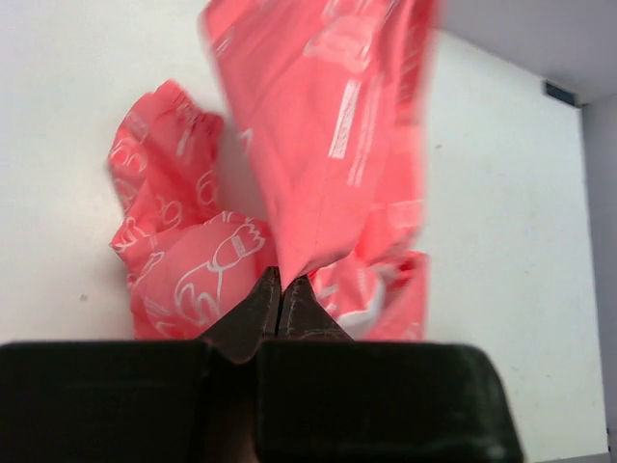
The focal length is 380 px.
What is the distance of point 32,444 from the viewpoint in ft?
0.10

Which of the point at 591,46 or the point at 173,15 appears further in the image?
the point at 591,46

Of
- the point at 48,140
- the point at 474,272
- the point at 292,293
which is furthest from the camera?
the point at 474,272

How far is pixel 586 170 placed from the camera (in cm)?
80.9

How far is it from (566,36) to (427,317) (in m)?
0.54

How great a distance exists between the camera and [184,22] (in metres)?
0.46

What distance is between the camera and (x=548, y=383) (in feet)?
2.05

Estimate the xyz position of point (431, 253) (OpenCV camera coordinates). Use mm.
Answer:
(193, 27, 561)

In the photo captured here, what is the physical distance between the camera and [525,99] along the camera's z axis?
0.71m

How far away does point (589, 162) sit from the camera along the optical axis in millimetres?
810

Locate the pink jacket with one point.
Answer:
(328, 145)

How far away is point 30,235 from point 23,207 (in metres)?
0.03

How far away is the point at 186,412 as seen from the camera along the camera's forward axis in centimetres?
3.7

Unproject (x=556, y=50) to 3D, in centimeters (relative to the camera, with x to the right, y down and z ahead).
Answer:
(45.8, -33.1, 67.1)

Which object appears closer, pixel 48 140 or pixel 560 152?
pixel 48 140

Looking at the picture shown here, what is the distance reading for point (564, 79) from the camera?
74.4 centimetres

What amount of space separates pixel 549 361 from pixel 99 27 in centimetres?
81.0

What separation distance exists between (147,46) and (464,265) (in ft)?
1.73
